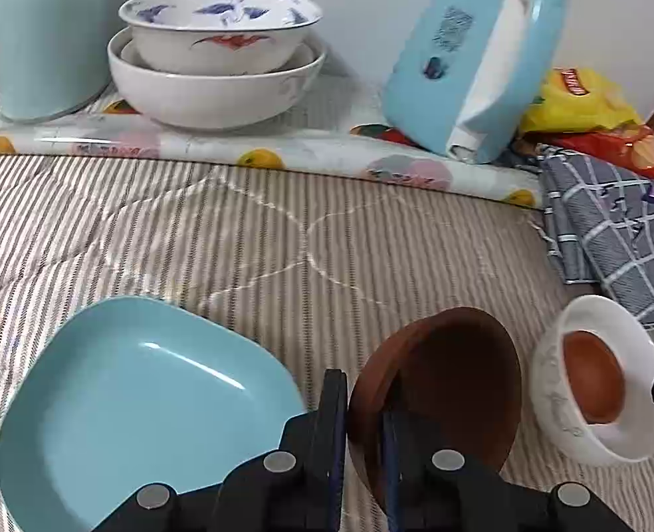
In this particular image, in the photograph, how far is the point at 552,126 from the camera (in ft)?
1.31

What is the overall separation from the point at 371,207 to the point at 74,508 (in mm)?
295

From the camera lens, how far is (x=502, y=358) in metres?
0.13

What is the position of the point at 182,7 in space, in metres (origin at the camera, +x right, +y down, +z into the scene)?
(-0.151, -0.260, 0.335)

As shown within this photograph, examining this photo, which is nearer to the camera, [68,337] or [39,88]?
[68,337]

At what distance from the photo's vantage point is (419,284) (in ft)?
0.96

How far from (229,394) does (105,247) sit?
13.9cm

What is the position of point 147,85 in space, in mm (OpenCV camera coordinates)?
(-133, -131, 257)

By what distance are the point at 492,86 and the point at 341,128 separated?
153 mm

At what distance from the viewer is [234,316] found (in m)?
0.25

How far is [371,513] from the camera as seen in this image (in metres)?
0.19

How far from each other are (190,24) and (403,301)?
340 mm

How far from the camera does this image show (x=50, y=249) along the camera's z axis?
24.1cm

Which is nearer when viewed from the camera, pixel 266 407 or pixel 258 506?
pixel 258 506

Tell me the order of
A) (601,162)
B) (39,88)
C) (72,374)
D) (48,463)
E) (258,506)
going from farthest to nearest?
(601,162) > (39,88) > (72,374) > (48,463) > (258,506)

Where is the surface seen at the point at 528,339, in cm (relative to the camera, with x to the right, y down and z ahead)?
(15.4, 5.6, 28.4)

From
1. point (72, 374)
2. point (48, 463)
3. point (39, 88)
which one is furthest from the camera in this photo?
point (39, 88)

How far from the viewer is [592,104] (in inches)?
15.15

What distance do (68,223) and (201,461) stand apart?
19.5 centimetres

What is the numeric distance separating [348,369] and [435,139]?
239mm

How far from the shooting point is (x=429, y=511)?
6.5cm

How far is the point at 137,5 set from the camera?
0.950 ft

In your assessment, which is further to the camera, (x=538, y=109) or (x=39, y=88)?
(x=538, y=109)
